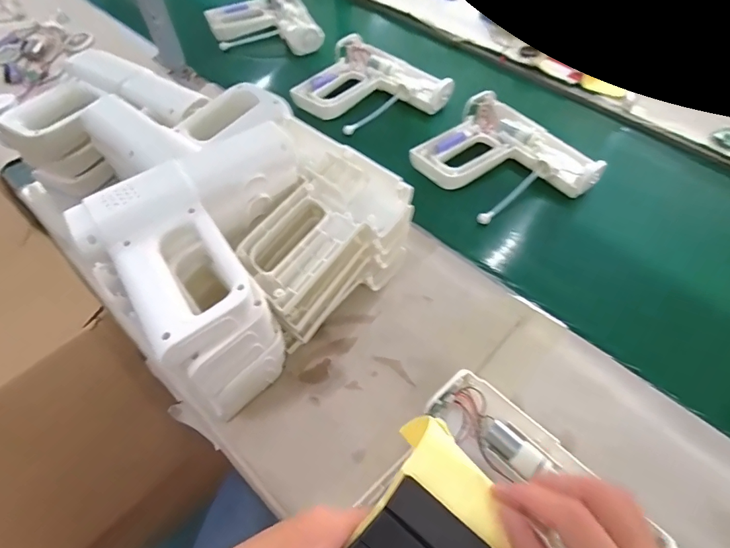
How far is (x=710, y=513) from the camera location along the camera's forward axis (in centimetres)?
39.7

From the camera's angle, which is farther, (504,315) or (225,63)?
(225,63)

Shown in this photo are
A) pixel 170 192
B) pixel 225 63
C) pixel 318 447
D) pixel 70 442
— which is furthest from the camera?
pixel 225 63

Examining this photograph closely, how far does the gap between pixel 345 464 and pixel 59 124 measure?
53.2 cm

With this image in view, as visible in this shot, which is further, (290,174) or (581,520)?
(290,174)

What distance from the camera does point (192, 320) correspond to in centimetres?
31.5

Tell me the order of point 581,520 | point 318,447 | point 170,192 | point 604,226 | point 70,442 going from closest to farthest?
point 581,520 → point 170,192 → point 318,447 → point 70,442 → point 604,226

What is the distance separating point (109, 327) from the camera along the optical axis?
510 mm

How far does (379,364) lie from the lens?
1.540ft

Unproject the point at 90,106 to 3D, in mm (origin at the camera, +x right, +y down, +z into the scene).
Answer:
(-350, -213, 542)

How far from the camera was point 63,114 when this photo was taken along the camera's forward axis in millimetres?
548

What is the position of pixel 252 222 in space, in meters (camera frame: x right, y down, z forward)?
(-0.118, -0.054, 0.450)

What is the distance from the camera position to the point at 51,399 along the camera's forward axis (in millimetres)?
465

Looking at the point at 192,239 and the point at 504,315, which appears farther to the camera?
the point at 504,315

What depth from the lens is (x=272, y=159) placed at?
0.41 m

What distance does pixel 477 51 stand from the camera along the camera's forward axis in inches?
31.46

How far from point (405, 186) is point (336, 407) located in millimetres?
238

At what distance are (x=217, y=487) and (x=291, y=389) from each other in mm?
241

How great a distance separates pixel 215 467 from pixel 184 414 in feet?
0.40

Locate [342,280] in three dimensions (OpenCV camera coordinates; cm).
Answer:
(-2.4, 0.7, 45.6)

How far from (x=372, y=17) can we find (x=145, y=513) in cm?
98.8

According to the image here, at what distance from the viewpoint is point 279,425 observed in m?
0.43

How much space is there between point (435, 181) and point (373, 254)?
21.1 centimetres
